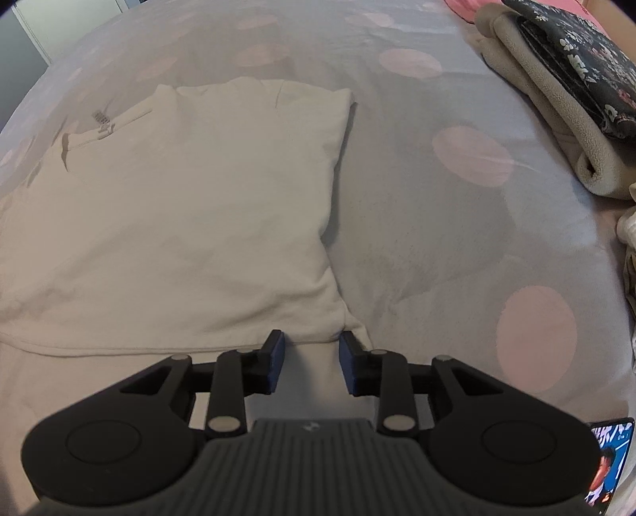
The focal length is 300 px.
[request] I'm wondering how far the spot at (210, 280) is from the spot at (184, 141). Give it in inches. Use a full sentence.
[reply] Taking depth into account, the spot at (184, 141) and the spot at (210, 280) are 5.6 inches apart.
[request] which one is more distant the shirt at (179, 206) or the spot at (143, 121)
Use a full sentence.
[reply] Depth comparison of the shirt at (179, 206) and the spot at (143, 121): the farther is the spot at (143, 121).
[request] Say the depth of the spot at (295, 122). Give it in inches. Use a full sentence.
[reply] From the lens, the spot at (295, 122) is about 9.0 inches away.
[request] What's the camera depth reading for the spot at (184, 141)? Give it in inches. Use a full sentence.
[reply] The spot at (184, 141) lies at roughly 9.2 inches from the camera.
